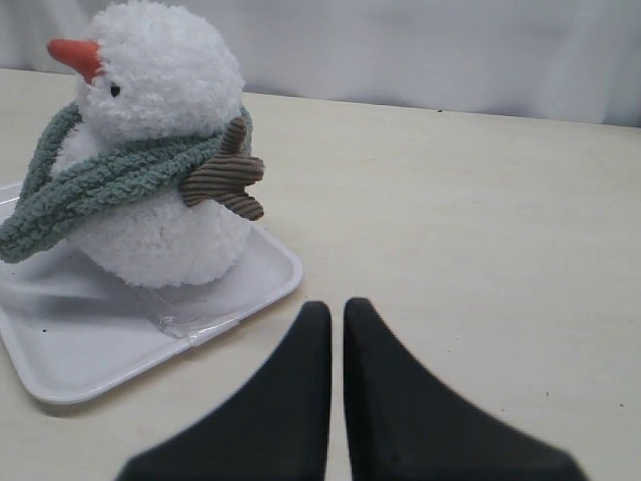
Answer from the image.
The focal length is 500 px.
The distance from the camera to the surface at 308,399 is 7.3 centimetres.
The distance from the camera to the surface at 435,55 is 66.1 centimetres.
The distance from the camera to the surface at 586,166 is 59.9 centimetres.
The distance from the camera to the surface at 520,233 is 47.3 centimetres.
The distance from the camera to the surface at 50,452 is 27.0 centimetres.
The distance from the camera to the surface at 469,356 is 34.9 centimetres.
